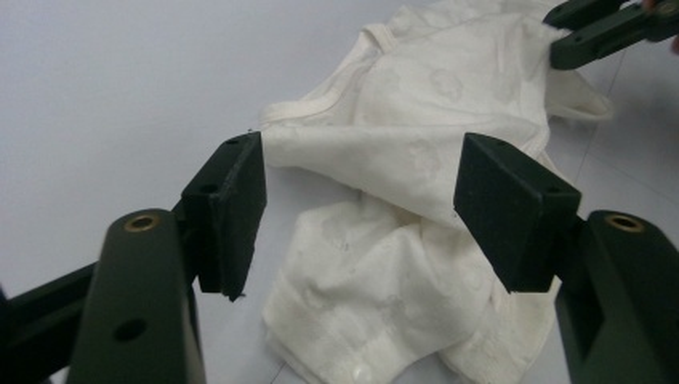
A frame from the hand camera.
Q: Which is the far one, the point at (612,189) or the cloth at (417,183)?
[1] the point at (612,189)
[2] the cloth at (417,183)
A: [1]
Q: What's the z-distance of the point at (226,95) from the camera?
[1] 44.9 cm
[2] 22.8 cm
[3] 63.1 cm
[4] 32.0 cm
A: [2]
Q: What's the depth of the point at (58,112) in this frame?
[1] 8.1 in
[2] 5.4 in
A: [1]
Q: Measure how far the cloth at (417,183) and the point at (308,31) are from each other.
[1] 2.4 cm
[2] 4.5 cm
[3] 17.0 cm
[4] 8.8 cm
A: [3]
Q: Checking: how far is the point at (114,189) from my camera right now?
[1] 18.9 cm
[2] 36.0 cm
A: [1]
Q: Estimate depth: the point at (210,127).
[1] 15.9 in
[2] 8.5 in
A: [2]
